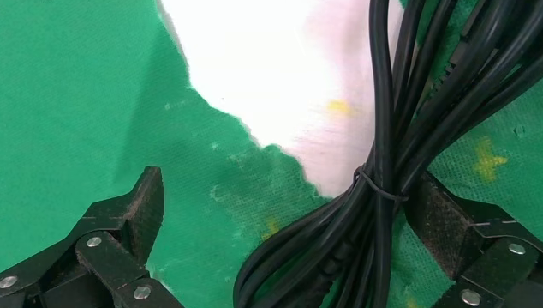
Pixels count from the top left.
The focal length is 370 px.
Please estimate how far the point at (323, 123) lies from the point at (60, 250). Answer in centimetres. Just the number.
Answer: 11.0
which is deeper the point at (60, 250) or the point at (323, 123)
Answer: point at (323, 123)
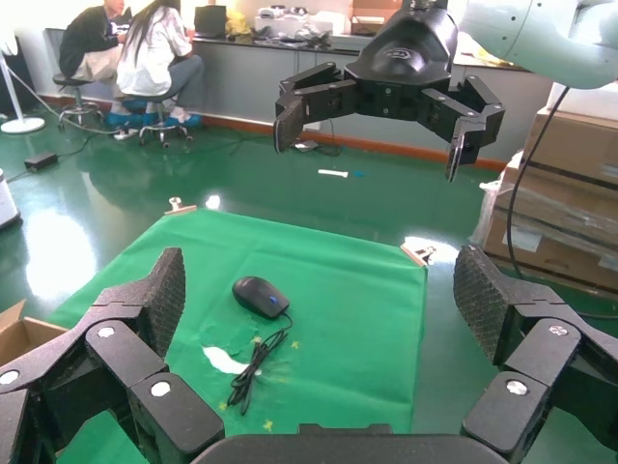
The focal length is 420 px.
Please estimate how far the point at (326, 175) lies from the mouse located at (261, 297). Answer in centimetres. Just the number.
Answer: 206.1
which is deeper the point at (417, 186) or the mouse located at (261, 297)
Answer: point at (417, 186)
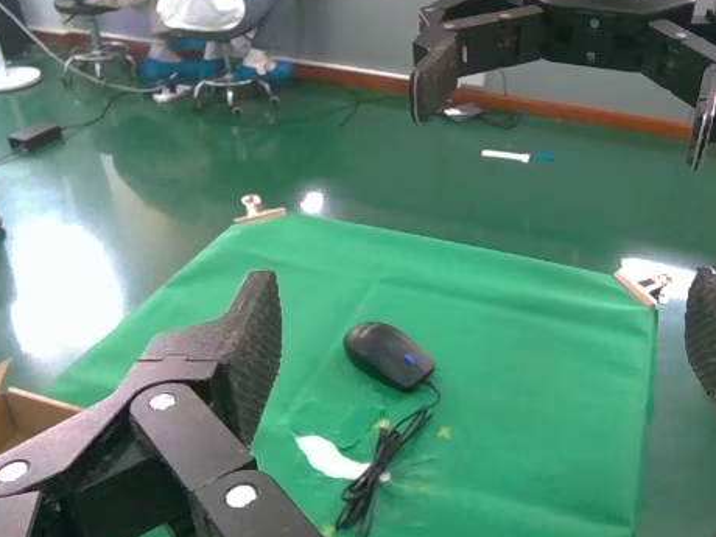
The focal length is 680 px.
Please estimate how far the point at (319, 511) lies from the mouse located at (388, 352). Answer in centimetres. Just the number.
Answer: 17.8
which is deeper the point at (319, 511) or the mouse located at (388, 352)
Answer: mouse located at (388, 352)
